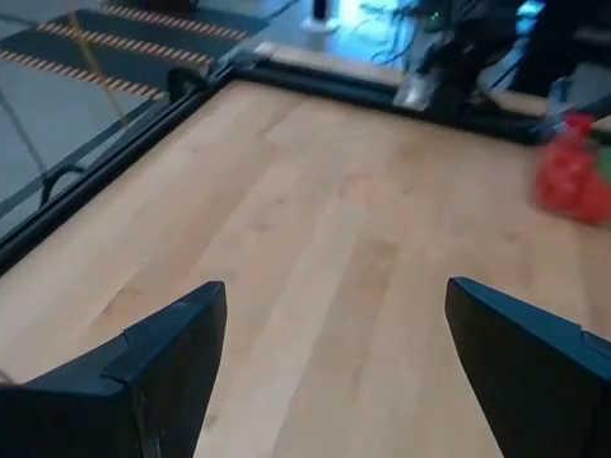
(1) Does the camera see the spot at pixel (308, 333) at a greater distance than the spot at pixel (42, 118)? Return a boolean.
Solution: false
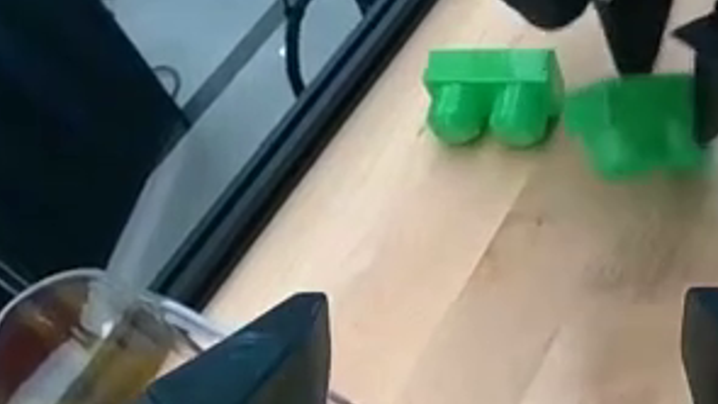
(2) Does the camera see the spot at pixel (561, 264) at a greater distance than the spot at pixel (139, 220)? Return a boolean.
Solution: false
